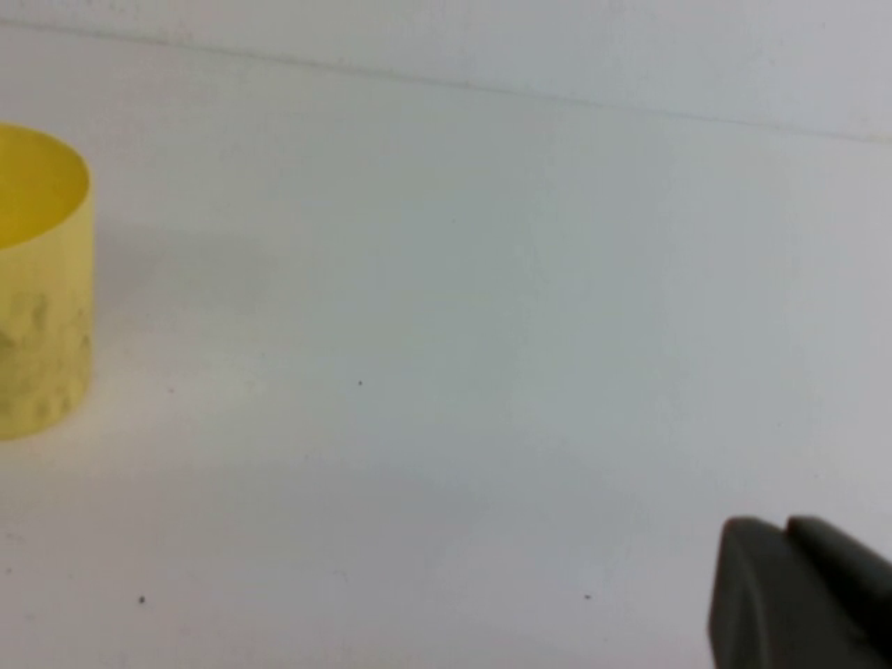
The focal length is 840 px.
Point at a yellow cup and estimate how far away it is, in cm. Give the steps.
Location: (45, 177)
Opposite edges: (46, 135), (46, 425)
Apparent size = 425 - 135 = 290 px
Physical size ~ 9.6 cm
Distance = focal length * physical size / apparent size = 840 * 9.6 / 290 = 27.8 cm
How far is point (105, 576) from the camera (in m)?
0.256
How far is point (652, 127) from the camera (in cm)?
54.6
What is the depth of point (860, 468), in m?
0.338
